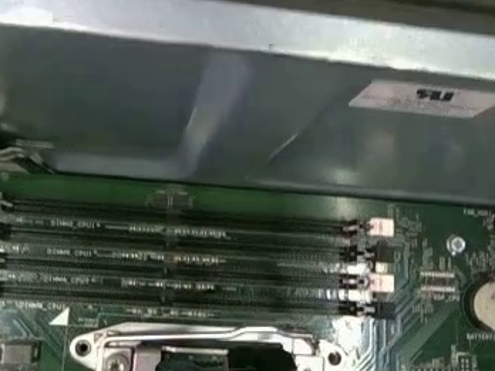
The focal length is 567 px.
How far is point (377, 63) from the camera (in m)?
0.078
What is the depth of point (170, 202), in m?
0.217
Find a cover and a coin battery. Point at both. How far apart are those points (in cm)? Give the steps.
Cover: pixel (195, 348), depth ≈ 20.5 cm
Coin battery: pixel (492, 303), depth ≈ 22.4 cm
Gap in the image plane ≈ 11.8 cm
Depth gap = 22.4 − 20.5 = 1.9 cm
Total distance = √(gap in the image plane² + depth gap²) = √(11.8² + 1.9²) = 12.0 cm
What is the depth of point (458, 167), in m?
0.179
